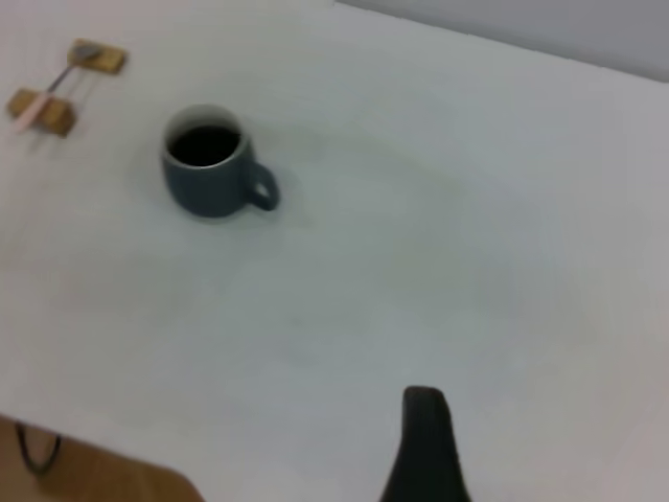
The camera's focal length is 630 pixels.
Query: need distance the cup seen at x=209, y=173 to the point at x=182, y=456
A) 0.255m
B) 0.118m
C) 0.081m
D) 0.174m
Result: A
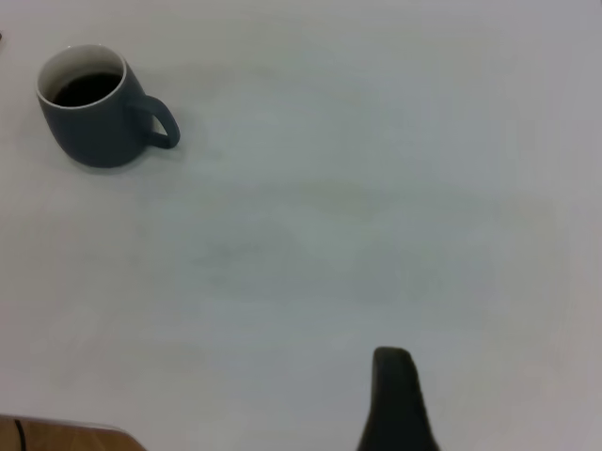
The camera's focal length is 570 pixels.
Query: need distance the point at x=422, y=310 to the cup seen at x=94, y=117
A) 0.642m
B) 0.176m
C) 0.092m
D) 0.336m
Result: D
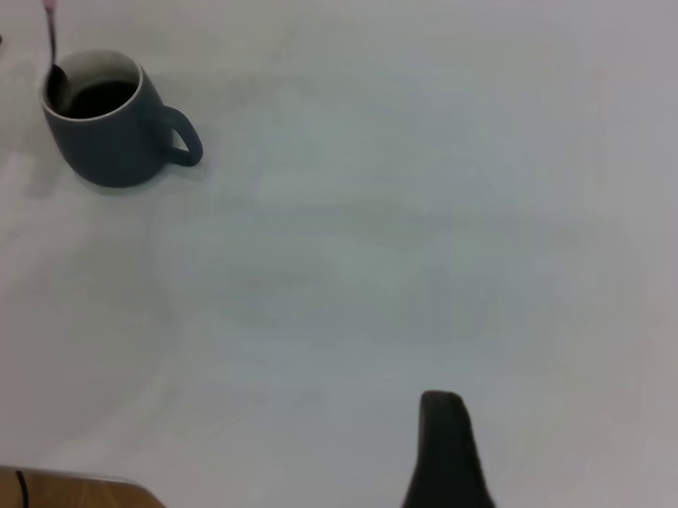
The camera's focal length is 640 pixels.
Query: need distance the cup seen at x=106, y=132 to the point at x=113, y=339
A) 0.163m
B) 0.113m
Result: A
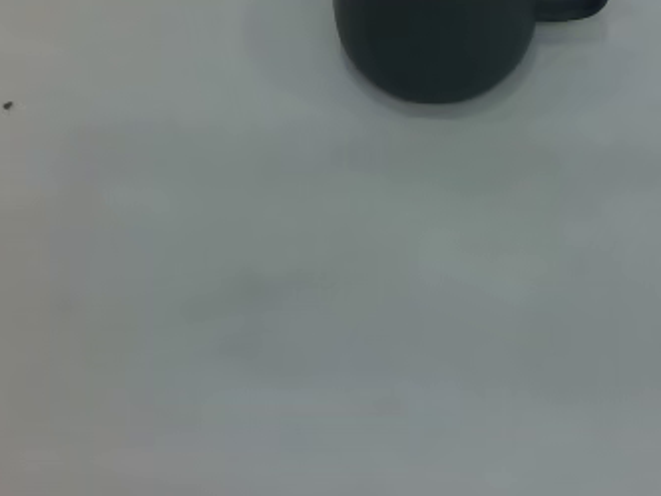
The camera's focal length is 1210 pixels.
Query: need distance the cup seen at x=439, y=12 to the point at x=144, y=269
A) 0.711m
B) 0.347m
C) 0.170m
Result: C
